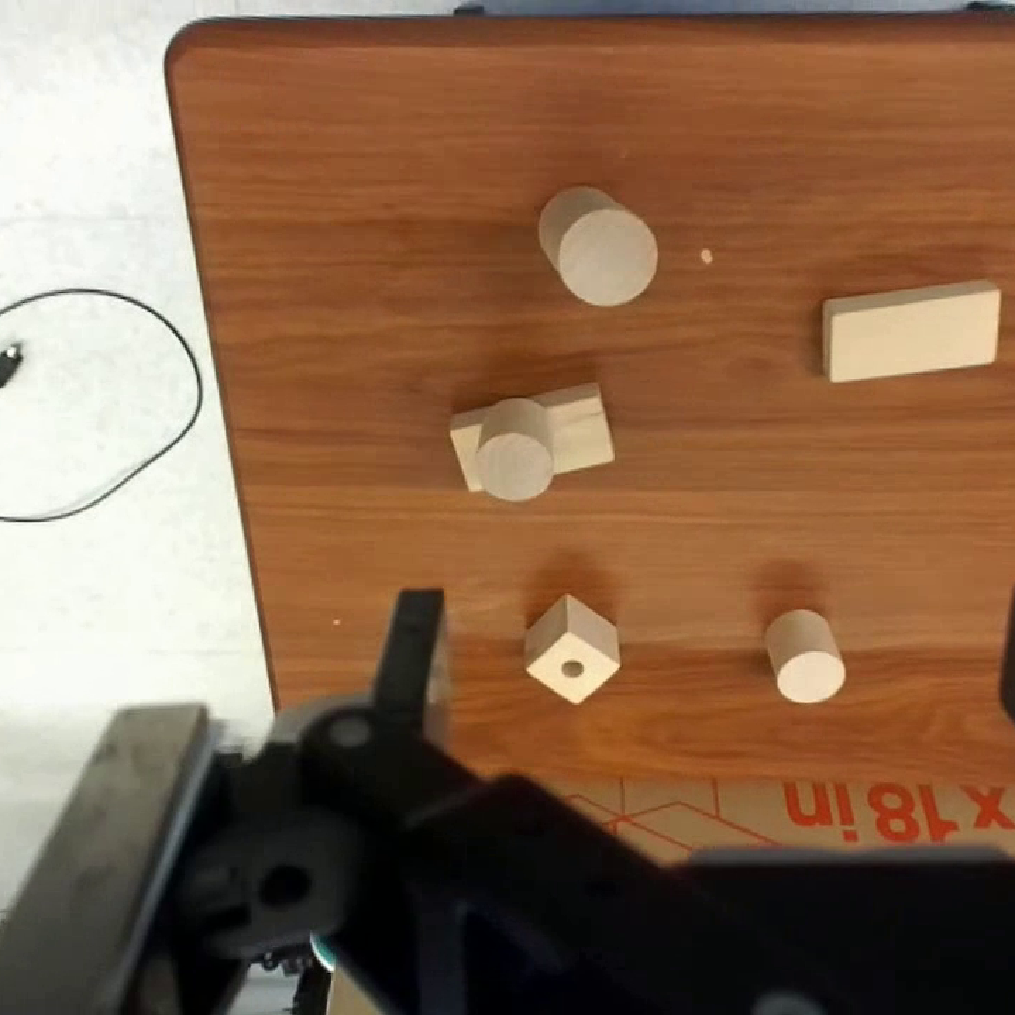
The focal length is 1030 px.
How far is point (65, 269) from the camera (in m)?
1.171
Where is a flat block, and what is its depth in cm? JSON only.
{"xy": [580, 426], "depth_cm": 40.3}
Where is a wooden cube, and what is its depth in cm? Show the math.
Position in the image: (573, 651)
Opposite edges: (536, 622), (608, 678)
Apparent size = sqrt((608 - 536)**2 + (678 - 622)**2) = 91 px
Actual size ~ 4.0 cm
Depth = focal length * actual size / apparent size = 1030 * 4.0 / 91 = 45.3 cm
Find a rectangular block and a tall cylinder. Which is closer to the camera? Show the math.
Rectangular block: at (911, 333), depth ~ 38.4 cm
Tall cylinder: at (606, 253), depth ~ 32.6 cm
Compare the depths: 32.6 < 38.4
Answer: tall cylinder
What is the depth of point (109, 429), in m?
1.272
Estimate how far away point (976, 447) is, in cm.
42.5
